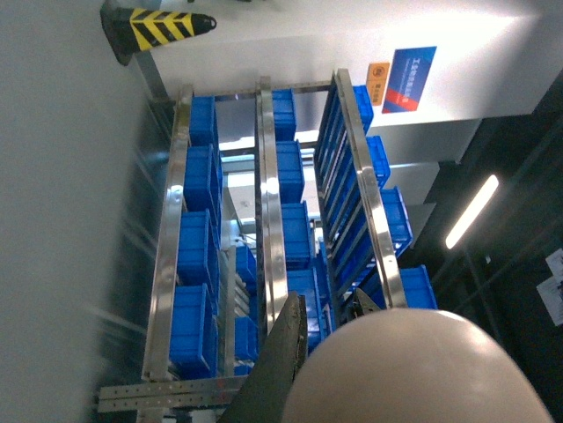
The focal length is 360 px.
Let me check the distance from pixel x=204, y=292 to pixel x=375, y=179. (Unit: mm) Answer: 1097 millimetres
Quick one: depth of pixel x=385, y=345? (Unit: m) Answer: 0.075 metres
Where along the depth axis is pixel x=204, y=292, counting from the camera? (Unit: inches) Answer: 68.3 inches
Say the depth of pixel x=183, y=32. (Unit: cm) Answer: 218.6 centimetres
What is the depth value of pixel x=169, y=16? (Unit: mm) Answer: 2153 millimetres
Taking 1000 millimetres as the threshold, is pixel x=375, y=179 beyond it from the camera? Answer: yes
